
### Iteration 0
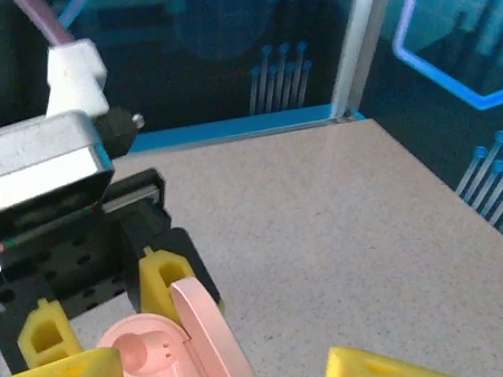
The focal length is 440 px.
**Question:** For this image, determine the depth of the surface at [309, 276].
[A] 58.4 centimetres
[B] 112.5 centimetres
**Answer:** [A] 58.4 centimetres

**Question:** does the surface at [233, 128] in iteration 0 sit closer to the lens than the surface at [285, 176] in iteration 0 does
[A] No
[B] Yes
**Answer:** [A] No

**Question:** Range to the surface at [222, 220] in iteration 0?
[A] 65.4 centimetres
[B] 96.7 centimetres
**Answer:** [A] 65.4 centimetres


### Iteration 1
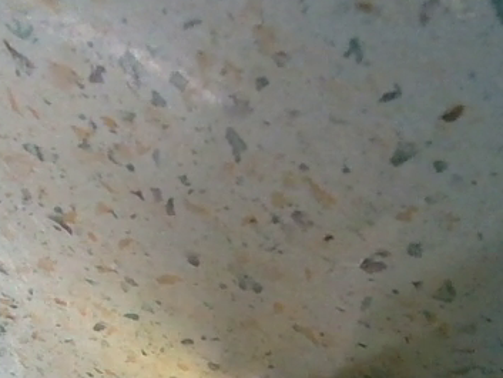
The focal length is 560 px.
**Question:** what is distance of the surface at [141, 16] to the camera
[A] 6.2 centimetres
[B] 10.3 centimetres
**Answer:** [A] 6.2 centimetres

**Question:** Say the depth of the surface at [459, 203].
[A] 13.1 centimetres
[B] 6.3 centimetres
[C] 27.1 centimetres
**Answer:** [B] 6.3 centimetres


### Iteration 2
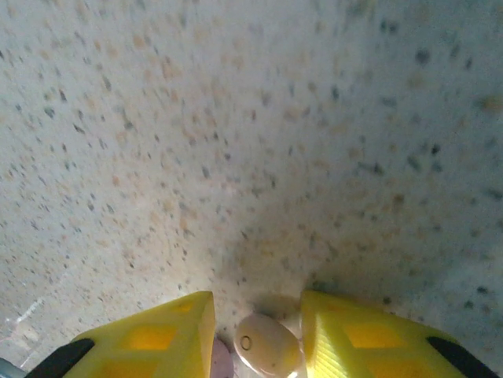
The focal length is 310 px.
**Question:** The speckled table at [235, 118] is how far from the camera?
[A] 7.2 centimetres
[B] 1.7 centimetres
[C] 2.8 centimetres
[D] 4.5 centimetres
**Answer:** [A] 7.2 centimetres

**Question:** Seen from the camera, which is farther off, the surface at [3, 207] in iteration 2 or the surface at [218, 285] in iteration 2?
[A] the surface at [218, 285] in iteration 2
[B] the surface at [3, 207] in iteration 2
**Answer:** [B] the surface at [3, 207] in iteration 2


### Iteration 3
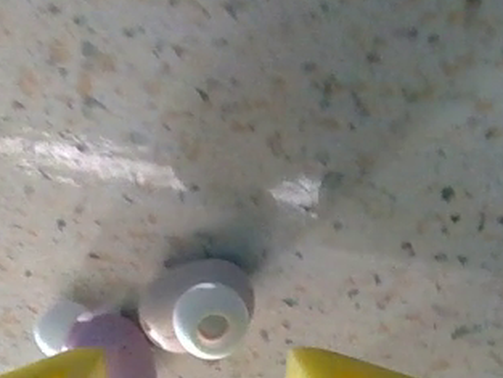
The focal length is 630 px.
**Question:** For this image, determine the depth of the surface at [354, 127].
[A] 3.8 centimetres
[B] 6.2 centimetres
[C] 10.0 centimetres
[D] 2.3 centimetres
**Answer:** [C] 10.0 centimetres

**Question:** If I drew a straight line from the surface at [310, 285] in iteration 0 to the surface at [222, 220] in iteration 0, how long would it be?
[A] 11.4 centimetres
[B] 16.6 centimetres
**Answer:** [B] 16.6 centimetres

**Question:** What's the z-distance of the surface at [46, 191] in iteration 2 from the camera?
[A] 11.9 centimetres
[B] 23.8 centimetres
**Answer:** [A] 11.9 centimetres

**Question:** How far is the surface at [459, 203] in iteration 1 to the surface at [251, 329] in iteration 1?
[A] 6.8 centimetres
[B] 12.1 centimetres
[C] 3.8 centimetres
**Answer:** [C] 3.8 centimetres

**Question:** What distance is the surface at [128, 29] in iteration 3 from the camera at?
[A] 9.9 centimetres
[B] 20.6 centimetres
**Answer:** [A] 9.9 centimetres

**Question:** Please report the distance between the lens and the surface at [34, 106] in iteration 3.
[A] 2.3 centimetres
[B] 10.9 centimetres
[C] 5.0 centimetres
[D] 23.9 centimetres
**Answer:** [B] 10.9 centimetres

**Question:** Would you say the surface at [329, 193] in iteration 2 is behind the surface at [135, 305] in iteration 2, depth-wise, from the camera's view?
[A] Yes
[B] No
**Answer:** [B] No

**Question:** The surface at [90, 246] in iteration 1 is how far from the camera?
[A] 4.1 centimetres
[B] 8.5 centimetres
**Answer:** [B] 8.5 centimetres

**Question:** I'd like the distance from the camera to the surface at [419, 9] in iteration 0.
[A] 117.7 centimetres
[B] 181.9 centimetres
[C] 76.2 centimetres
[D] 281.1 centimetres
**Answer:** [C] 76.2 centimetres

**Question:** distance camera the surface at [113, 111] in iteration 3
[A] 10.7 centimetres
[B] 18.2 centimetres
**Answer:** [A] 10.7 centimetres

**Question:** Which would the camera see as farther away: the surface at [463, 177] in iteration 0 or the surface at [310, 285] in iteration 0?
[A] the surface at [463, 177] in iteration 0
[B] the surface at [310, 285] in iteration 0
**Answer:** [A] the surface at [463, 177] in iteration 0

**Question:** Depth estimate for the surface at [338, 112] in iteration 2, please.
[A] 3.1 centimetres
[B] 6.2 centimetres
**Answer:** [B] 6.2 centimetres

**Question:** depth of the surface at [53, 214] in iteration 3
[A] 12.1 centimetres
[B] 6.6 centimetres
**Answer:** [A] 12.1 centimetres

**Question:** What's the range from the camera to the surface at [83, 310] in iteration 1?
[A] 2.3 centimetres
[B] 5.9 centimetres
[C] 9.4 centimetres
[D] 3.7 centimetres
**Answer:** [C] 9.4 centimetres

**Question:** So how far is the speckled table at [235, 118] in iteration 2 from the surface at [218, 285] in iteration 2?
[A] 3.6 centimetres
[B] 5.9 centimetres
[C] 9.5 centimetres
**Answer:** [B] 5.9 centimetres

